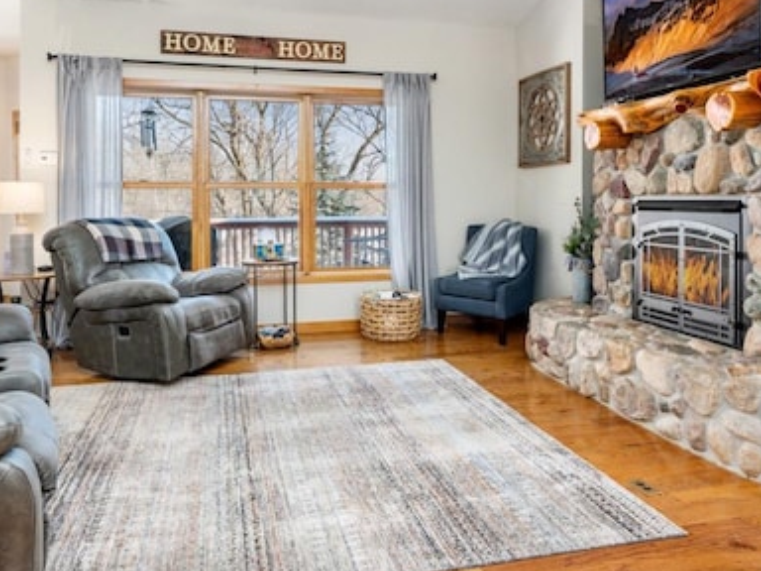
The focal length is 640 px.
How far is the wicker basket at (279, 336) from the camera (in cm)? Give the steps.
Edges: (257, 338), (295, 336)
Actual span ≈ 28.2 cm
Apparent span = √((295 − 257)² + (338 − 336)²) = 38 px
Depth = focal length × actual span ÷ apparent span = 640 × 28.2 ÷ 38 = 474.9 cm
